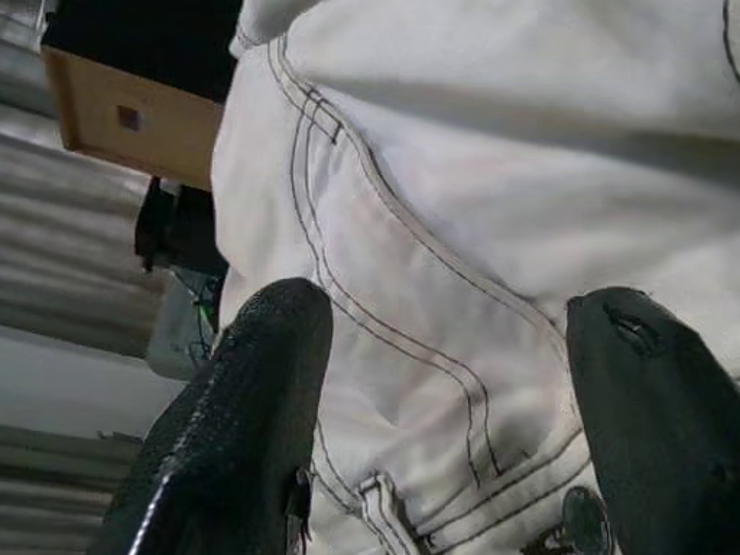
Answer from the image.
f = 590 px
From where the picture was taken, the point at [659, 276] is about twelve centimetres away.
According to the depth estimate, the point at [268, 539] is seven centimetres from the camera.
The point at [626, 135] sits ten centimetres from the camera.
